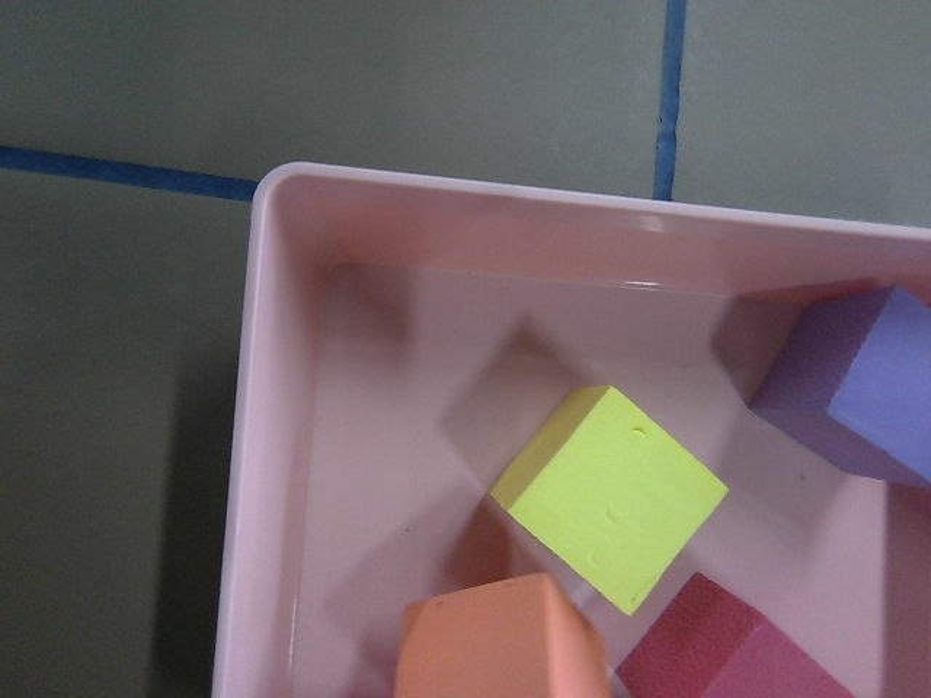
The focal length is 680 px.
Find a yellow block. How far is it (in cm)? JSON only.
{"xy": [611, 495], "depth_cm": 25.6}
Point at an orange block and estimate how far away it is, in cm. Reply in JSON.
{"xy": [502, 640], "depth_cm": 22.8}
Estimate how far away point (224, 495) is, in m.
0.302
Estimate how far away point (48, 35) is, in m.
0.307
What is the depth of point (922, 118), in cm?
34.9
